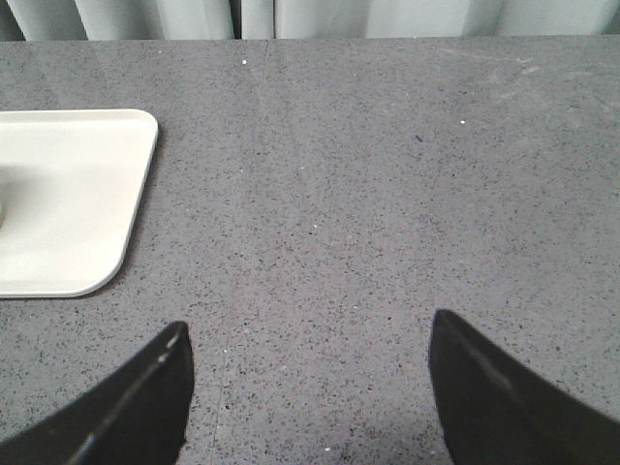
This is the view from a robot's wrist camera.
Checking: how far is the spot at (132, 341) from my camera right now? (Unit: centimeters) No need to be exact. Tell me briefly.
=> In camera coordinates, the spot at (132, 341) has a depth of 35 cm.
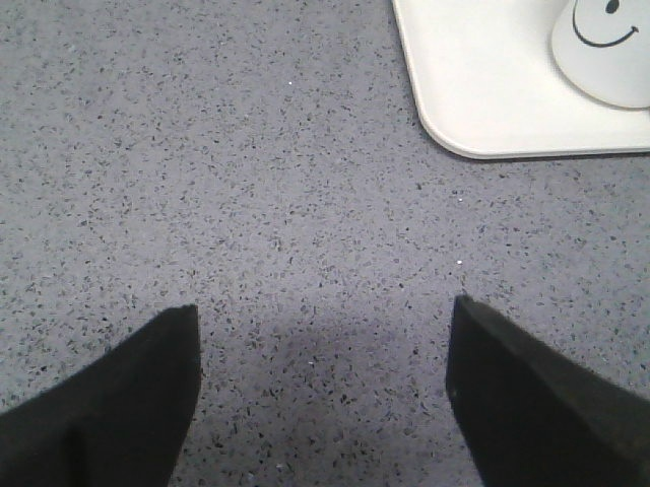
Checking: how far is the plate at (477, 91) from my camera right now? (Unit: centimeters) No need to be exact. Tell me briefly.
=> In camera coordinates, the plate at (477, 91) has a depth of 31 cm.
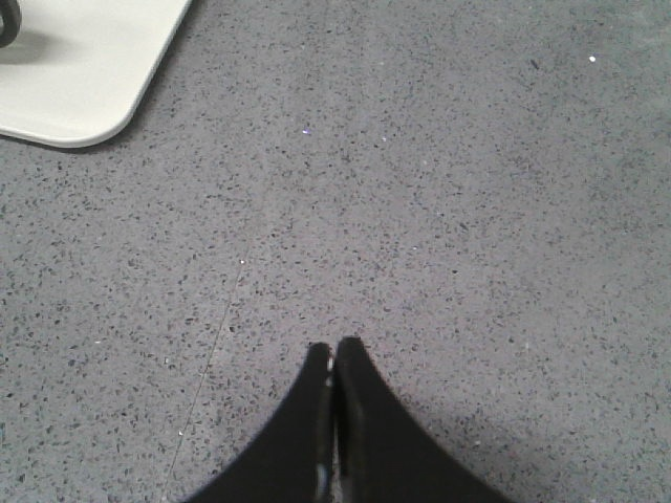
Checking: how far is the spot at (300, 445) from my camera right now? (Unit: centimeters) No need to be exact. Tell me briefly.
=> In camera coordinates, the spot at (300, 445) has a depth of 7 cm.
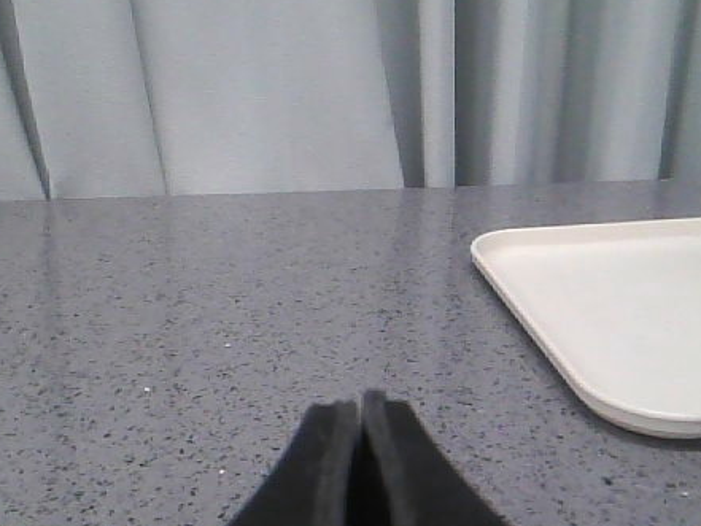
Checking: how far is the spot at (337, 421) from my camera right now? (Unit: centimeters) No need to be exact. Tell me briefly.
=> In camera coordinates, the spot at (337, 421) has a depth of 11 cm.
